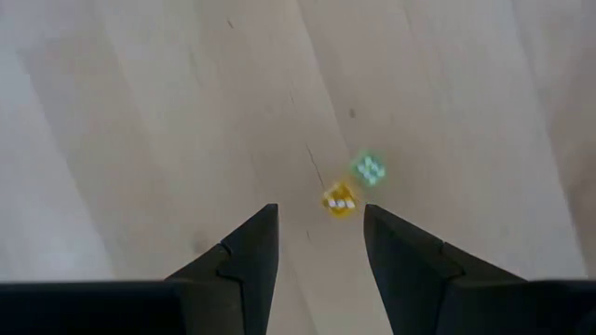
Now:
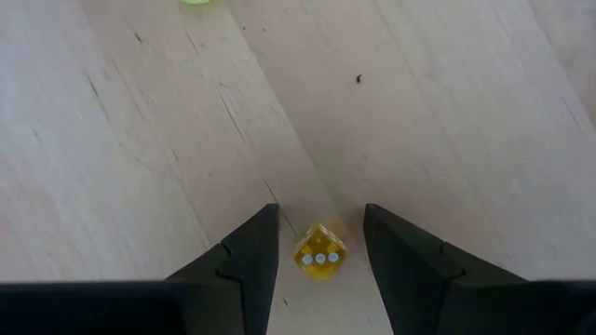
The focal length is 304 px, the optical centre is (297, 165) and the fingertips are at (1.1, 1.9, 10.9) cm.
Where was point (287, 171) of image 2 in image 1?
[322, 140]
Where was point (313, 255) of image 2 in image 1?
[336, 201]
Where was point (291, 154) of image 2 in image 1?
[328, 128]
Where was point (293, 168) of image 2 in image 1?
[327, 139]
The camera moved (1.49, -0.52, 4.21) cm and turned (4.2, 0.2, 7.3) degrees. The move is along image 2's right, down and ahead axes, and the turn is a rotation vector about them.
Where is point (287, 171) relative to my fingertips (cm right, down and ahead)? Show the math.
Same point in image 1: (322, 140)
Lens distortion: small
With the camera's turn undone = (322, 140) rotated by (-4.2, -0.2, -7.3) degrees = (319, 159)
Disparity in x = 319 − 287 = 32 px
Pixels from centre = 319 − 297 = 22 px
Depth = (focal length × move right − pixels from centre × move ahead) ÷ disparity = (304 × 1.49 − 22 × 4.21) ÷ 32 = (452.96 − 92.62) ÷ 32 = 360.34 ÷ 32 = 11.3 cm
Right of the camera = (x − centre x) × depth ÷ focal length = (287 − 297) × 11.3 ÷ 304 = -0.4 cm
Down from the camera = (y − centre y) × depth ÷ focal length = (171 − 165) × 11.3 ÷ 304 = 0.2 cm
From the fingertips = (right, down, depth) − fingertips = (-0.4, 0.2, 11.3) − (1.1, 1.9, 10.9) = (-1.5, -1.7, 0.4) cm
Between the fingers? maybe
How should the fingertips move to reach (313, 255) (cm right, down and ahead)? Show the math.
Same point in image 1: (336, 201)
Lens distortion: small
With the camera's turn undone = (336, 201) rotated by (-4.2, -0.2, -7.3) degrees = (341, 218)
Disparity in y = 218 − 255 = -37 px
Pixels from centre = 218 − 165 = 53 px
Depth = (focal length × move down − pixels from centre × move ahead) ÷ disparity = (304 × (-0.52) − 53 × 4.21) ÷ (-37) = (-158.08 − 223.13) ÷ (-37) = -381.21 ÷ (-37) = 10.3 cm
Right of the camera = (x − centre x) × depth ÷ focal length = (313 − 297) × 10.3 ÷ 304 = 0.5 cm
Down from the camera = (y − centre y) × depth ÷ focal length = (255 − 165) × 10.3 ÷ 304 = 3.0 cm
From the fingertips = (right, down, depth) − fingertips = (0.5, 3.0, 10.3) − (1.1, 1.9, 10.9) = (-0.6, 1.1, -0.6) cm
Between the fingers? yes
